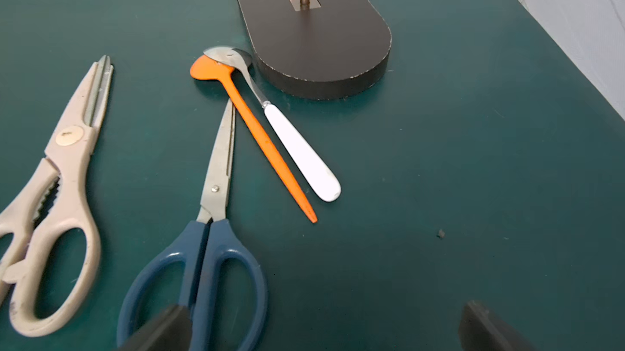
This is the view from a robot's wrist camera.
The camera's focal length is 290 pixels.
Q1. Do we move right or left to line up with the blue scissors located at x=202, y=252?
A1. left

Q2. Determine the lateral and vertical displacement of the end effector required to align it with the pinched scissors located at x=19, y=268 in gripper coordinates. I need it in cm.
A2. left: 16.0 cm / down: 2.7 cm

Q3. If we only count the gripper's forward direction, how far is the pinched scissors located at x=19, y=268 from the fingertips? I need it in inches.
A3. 2.0 in

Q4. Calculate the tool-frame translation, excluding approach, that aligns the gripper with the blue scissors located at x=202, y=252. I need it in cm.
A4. left: 6.7 cm / down: 2.9 cm

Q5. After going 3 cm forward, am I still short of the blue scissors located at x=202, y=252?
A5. yes

